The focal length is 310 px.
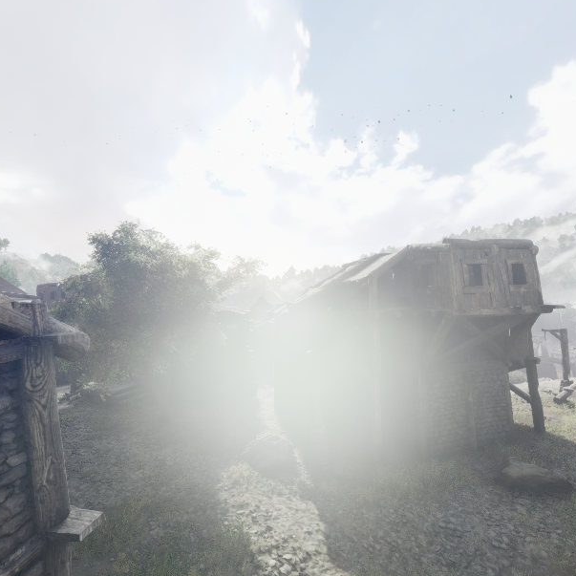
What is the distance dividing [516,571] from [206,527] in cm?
858

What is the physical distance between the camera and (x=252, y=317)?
138ft

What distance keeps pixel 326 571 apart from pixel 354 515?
8.13 ft

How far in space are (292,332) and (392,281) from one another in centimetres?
947

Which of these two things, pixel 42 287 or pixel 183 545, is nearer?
pixel 183 545

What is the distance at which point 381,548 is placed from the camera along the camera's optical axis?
8751 mm

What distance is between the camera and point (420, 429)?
14.0 metres

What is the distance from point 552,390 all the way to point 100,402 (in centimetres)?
3375

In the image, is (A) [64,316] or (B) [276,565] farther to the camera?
(A) [64,316]

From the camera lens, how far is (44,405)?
4.53 metres

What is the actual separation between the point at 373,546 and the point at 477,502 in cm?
446

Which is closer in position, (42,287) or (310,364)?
(310,364)

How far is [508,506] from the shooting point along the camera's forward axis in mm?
10441

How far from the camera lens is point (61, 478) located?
4.65 metres

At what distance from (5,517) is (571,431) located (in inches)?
901

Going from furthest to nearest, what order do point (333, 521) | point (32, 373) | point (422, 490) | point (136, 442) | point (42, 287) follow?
point (42, 287), point (136, 442), point (422, 490), point (333, 521), point (32, 373)

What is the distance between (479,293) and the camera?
12.9m

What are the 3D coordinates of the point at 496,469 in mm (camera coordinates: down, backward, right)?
(7600, -12768, 8666)

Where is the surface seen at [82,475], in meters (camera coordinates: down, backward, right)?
(7.31, -11.57, -7.99)

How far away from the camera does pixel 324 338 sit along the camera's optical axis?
68.6 ft

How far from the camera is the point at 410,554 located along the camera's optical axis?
28.4 feet

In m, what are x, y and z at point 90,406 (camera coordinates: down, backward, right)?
(8.15, -20.45, -13.52)

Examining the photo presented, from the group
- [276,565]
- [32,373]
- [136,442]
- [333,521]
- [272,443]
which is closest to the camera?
[32,373]
